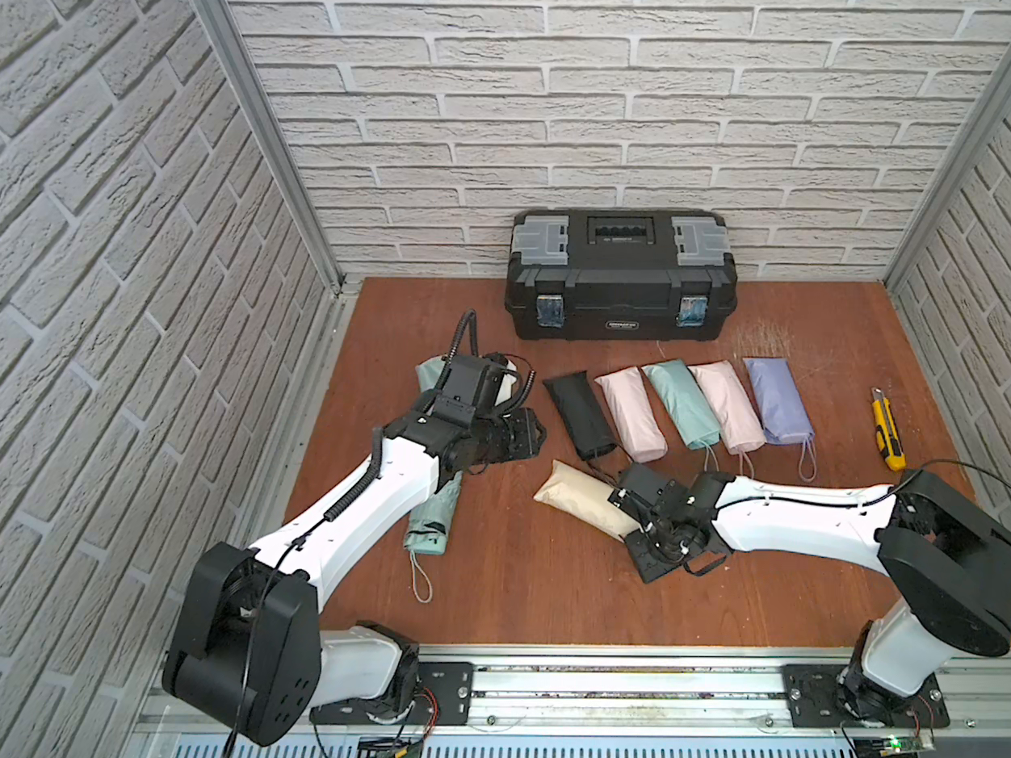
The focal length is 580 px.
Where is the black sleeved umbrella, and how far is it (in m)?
(576, 399), 1.018 m
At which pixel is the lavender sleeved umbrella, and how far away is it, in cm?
(784, 417), 99.4 cm
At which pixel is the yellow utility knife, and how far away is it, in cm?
(888, 437), 98.3 cm
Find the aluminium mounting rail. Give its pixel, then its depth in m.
(607, 718), 0.746 m
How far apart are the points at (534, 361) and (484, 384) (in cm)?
41.5
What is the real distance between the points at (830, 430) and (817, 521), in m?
0.534
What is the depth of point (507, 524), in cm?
90.0
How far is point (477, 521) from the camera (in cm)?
89.9
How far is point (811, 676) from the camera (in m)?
0.773
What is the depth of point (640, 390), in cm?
101.9
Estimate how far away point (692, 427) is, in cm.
98.8
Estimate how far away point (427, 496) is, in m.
0.586
